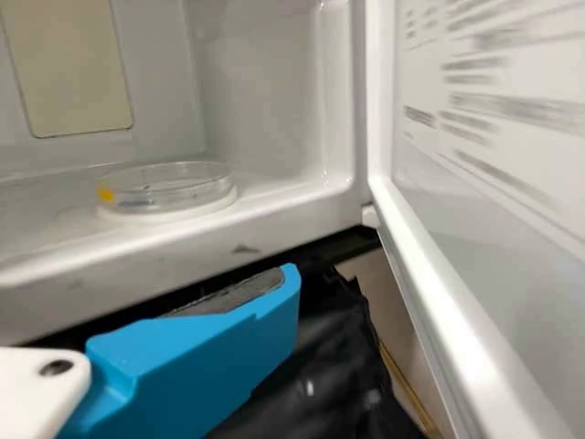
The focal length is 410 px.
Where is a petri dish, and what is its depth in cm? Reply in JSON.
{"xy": [177, 189], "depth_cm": 28.1}
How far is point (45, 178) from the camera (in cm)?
42.9
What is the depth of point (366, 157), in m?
0.305
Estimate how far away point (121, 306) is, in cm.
23.1
